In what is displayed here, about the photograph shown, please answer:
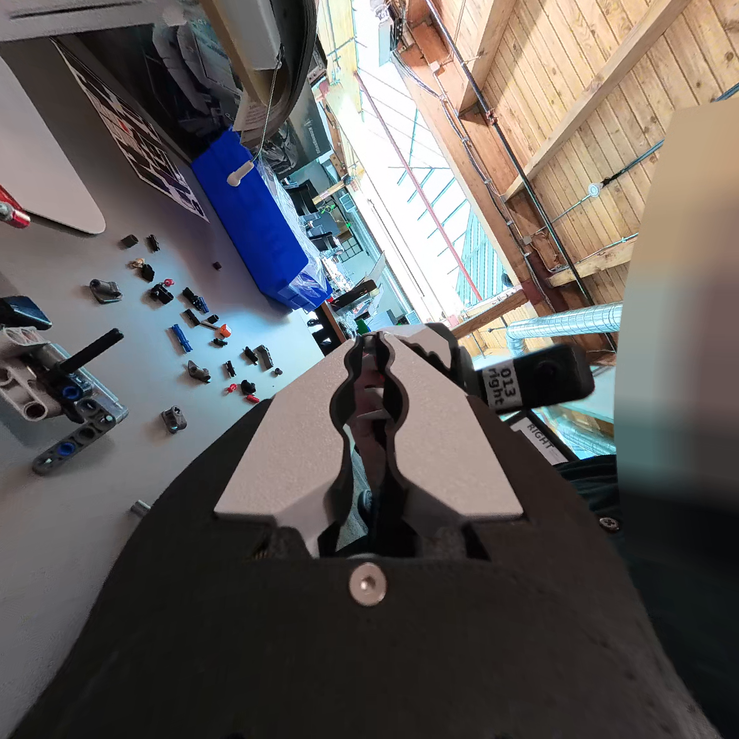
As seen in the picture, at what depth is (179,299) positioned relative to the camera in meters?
0.283

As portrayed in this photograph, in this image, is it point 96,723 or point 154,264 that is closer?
point 96,723

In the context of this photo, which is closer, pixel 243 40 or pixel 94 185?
pixel 243 40

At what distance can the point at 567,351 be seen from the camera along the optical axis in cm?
22.3

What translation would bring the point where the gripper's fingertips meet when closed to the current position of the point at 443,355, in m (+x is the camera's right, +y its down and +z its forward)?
(0.053, 0.005, 0.069)

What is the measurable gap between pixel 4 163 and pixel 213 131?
0.494 m

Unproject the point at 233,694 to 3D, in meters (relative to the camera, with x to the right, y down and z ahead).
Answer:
(-0.017, 0.041, 0.039)

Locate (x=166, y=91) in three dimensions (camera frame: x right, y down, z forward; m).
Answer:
(-0.311, -0.426, 0.476)

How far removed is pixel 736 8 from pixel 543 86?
5.039 feet

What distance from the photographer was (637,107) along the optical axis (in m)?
2.351

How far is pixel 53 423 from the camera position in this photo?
0.439 ft

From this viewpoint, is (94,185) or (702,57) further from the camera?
(702,57)

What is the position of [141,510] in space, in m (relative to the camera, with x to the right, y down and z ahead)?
(-0.107, 0.066, 0.145)

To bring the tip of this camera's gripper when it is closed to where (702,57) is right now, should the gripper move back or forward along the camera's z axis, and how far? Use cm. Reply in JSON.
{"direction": "forward", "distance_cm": 174.5}

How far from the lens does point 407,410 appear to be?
0.090 meters

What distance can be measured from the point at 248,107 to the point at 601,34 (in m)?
3.516

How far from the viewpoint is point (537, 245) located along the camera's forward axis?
161.54 inches

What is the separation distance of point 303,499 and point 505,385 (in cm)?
23.3

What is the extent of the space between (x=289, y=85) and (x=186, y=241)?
0.205 meters

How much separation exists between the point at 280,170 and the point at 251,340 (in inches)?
20.13

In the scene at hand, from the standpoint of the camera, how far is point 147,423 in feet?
0.588

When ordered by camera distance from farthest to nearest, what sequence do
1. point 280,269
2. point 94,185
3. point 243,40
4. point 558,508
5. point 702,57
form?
point 702,57 > point 280,269 > point 94,185 > point 243,40 > point 558,508

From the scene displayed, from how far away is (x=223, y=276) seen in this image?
1.373ft

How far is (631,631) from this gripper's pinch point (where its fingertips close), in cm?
12.5

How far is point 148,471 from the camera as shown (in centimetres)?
16.3

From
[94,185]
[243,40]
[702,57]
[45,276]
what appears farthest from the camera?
[702,57]

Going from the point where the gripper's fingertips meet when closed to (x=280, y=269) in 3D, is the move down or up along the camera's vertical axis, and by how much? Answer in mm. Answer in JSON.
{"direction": "up", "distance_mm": 156}
